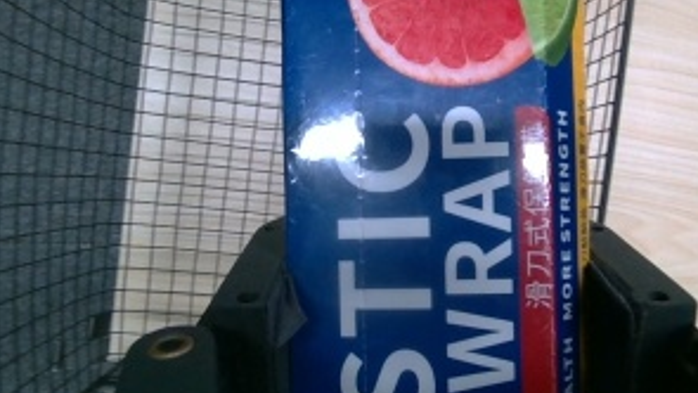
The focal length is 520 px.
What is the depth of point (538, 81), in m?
0.080
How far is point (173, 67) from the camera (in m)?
0.331
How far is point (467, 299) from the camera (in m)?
0.080
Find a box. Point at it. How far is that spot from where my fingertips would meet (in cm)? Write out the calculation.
Where the fingertips would meet: at (422, 254), depth ≈ 11.4 cm
Box: at (427, 245), depth ≈ 8.1 cm
Ahead = object depth - fingertip depth = 8.1 - 11.4 = -3.3 cm
Right of the fingertips ≈ -0.2 cm
Down from the fingertips ≈ -0.4 cm
Straight-line distance = √(ahead² + right² + down²) = √((-3.3)² + (-0.2)² + (-0.4)²) = 3.3 cm
